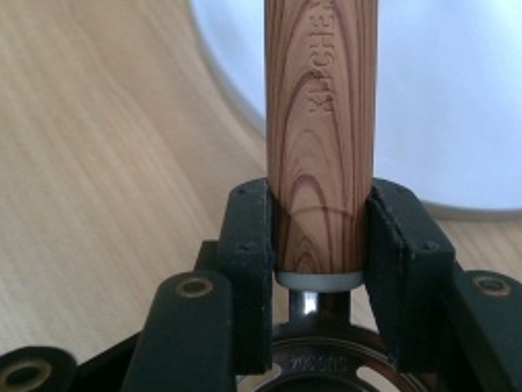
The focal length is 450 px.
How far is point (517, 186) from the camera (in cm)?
14.7
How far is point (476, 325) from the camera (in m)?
0.063
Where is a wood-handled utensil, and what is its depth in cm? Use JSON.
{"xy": [320, 90], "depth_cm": 8.8}
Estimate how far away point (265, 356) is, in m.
0.079
